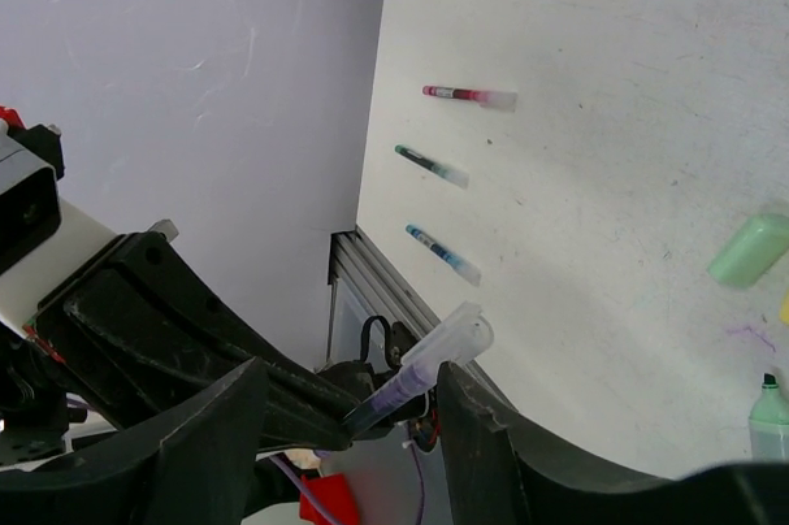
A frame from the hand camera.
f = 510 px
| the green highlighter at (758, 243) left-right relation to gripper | right |
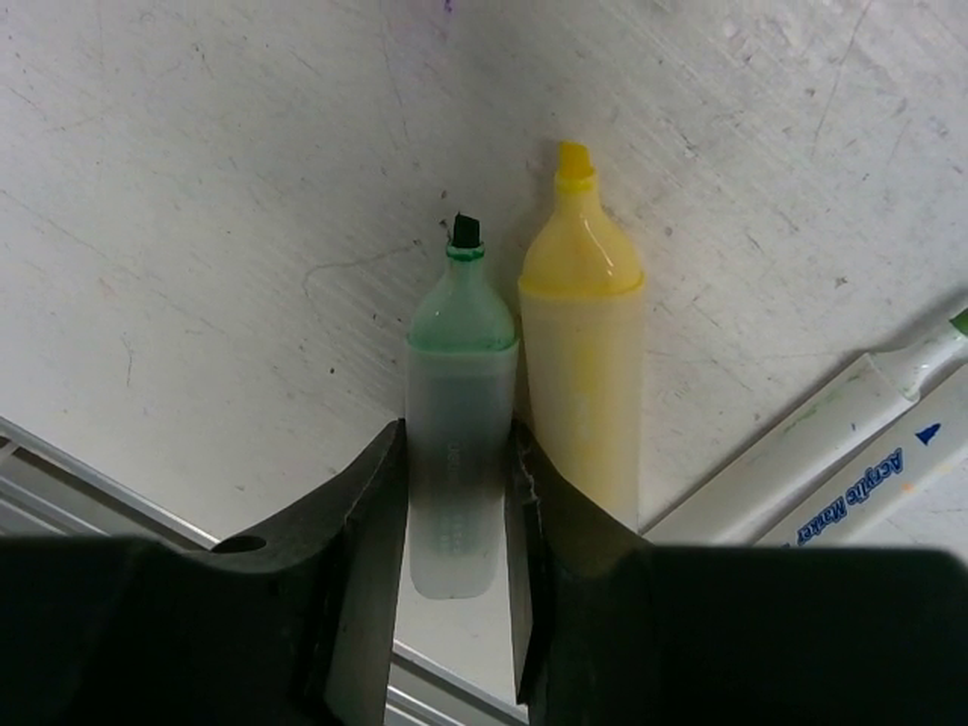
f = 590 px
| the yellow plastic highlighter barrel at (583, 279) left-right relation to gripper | right |
